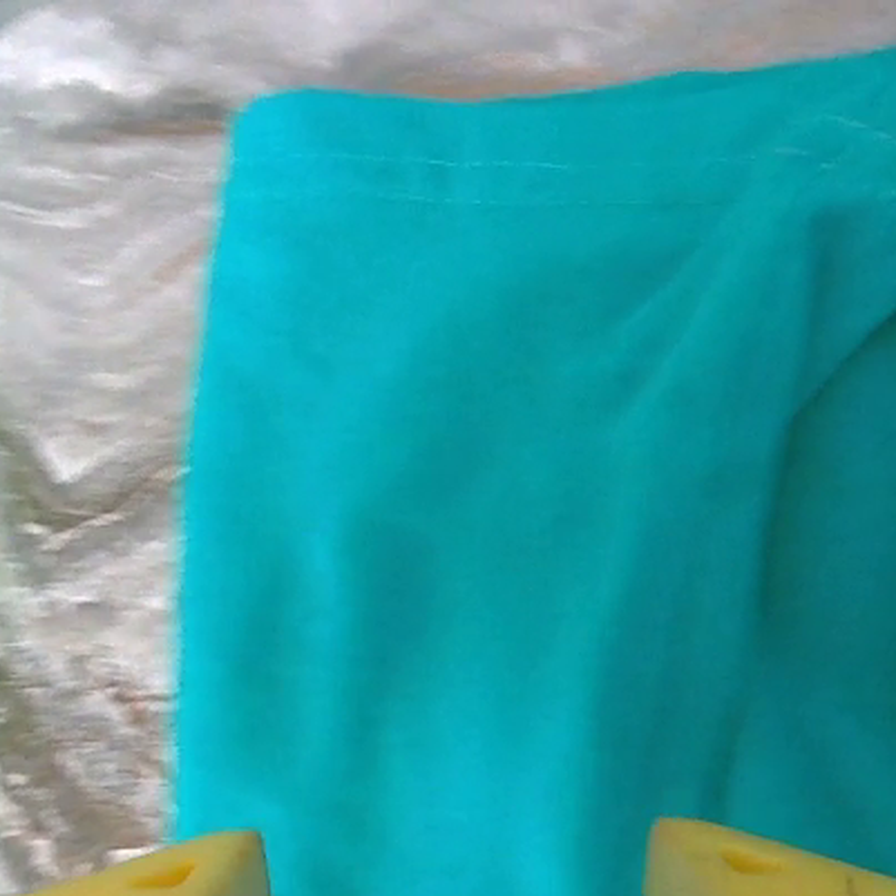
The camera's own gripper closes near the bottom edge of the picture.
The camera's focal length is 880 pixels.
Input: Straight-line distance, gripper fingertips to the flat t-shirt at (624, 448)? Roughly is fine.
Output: Something like 7 centimeters.
